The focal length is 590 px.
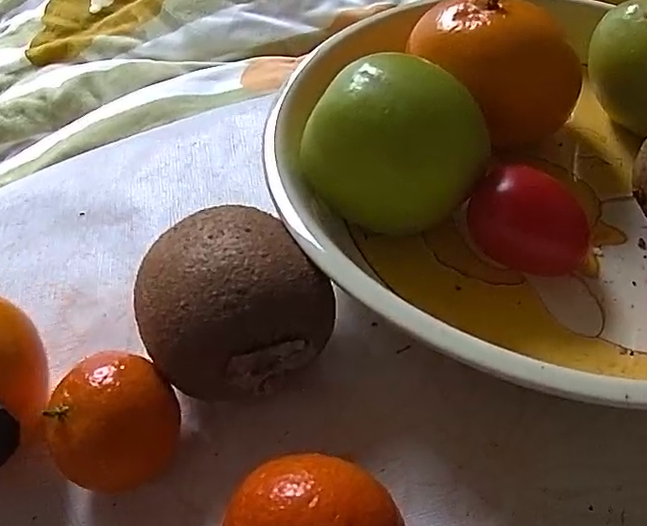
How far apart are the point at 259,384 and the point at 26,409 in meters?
0.07

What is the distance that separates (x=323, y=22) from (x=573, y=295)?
1.919 ft

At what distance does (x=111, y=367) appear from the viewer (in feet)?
0.46

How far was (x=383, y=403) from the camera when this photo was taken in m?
0.15

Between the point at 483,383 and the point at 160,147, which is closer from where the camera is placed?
the point at 483,383

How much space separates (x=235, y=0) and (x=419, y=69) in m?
0.60

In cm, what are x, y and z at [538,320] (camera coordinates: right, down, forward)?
(5.9, 1.4, 15.5)

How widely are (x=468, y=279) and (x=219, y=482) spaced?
90 mm

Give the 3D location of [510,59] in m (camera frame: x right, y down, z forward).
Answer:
(0.057, -0.067, 0.171)

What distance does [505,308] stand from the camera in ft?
0.52

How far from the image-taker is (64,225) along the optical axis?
0.748 ft

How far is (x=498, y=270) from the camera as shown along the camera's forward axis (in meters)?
0.17

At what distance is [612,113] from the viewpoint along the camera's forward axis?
200mm

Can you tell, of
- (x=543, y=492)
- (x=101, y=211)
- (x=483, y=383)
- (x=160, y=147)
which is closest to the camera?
(x=543, y=492)

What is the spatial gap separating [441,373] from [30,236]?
178 mm

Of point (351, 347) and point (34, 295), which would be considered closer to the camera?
point (351, 347)

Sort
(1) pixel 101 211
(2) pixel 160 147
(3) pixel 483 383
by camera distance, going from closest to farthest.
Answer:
1. (3) pixel 483 383
2. (1) pixel 101 211
3. (2) pixel 160 147

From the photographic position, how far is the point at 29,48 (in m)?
0.78

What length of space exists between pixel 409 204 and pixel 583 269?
0.06 meters

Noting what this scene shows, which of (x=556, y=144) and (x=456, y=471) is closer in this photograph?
(x=456, y=471)

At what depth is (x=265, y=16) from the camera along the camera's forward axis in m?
0.67

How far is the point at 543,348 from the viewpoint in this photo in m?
0.15

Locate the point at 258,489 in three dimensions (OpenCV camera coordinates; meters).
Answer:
(-0.013, 0.044, 0.110)
